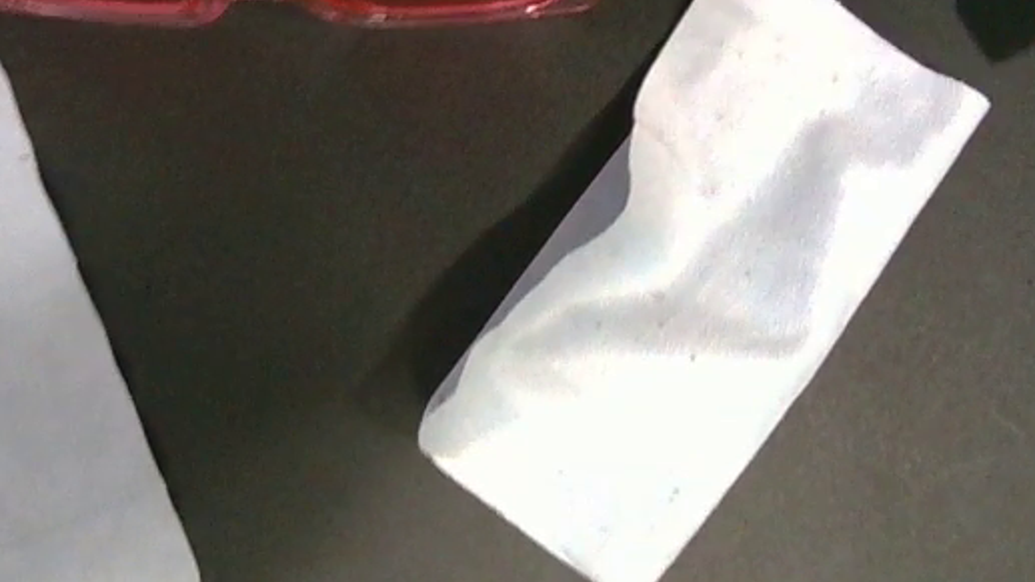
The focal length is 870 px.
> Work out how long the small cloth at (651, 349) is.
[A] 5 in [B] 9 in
[A]
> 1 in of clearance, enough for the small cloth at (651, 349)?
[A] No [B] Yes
[A]
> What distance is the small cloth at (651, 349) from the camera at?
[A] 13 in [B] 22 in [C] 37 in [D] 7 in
[D]
